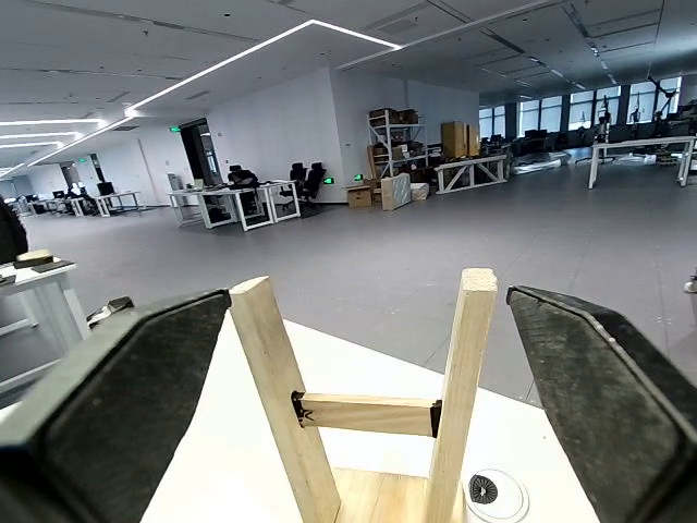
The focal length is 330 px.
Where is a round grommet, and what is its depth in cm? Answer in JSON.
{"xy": [485, 491], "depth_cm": 28.4}
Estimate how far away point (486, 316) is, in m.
0.137
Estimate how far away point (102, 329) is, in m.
0.064
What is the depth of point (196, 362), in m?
0.078
